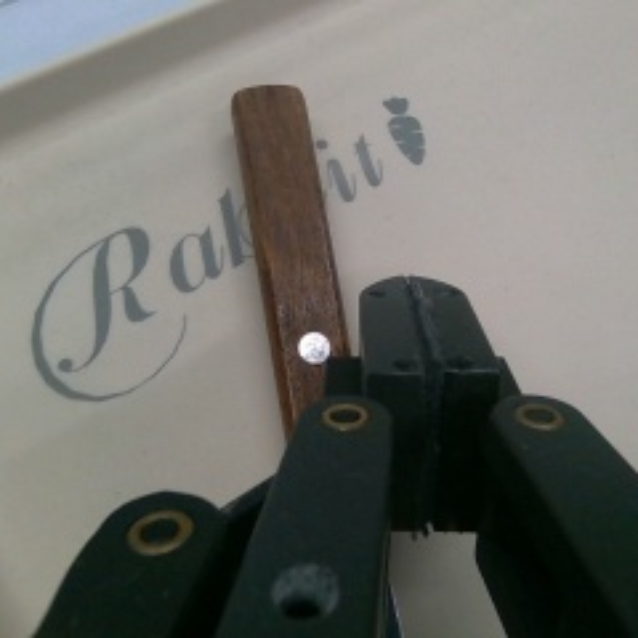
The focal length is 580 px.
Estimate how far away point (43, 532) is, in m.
0.099
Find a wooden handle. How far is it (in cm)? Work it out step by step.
Pixel: (296, 261)
Endpoints: (259, 263), (329, 251)
Apparent span = sqrt((329 - 259)^2 + (263 - 251)^2) = 71 px
Actual span ≈ 1.3 cm
Depth = focal length * actual span / apparent span = 580 * 1.3 / 71 = 10.6 cm
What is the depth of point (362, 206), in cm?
13.2
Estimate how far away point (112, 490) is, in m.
0.103
